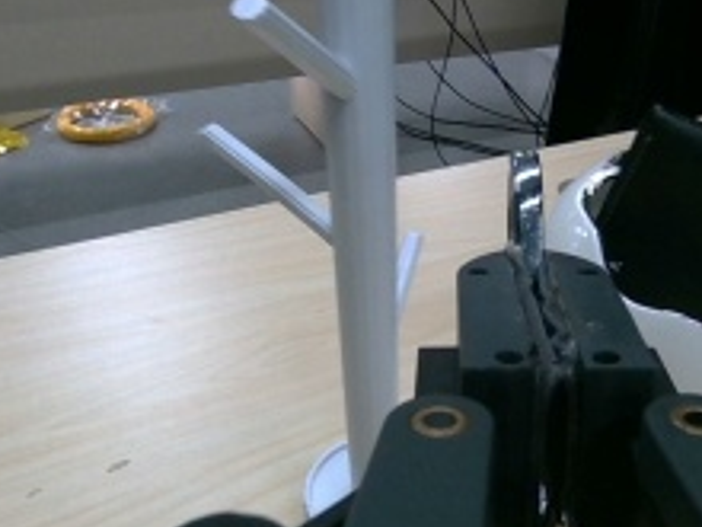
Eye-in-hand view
Can you estimate how far the surface at x=100, y=257 is from the surface at x=448, y=206, in feet? Tell me briefly. -> About 0.8ft apart.
Give me the depth of the surface at x=502, y=4. In feet, please. Tell me briefly. -> Maybe 5.8ft.
Given the surface at x=157, y=199 and the surface at x=100, y=257, return the one closer to the camera. Answer in a sentence. -> Pretty sure it's the surface at x=100, y=257.
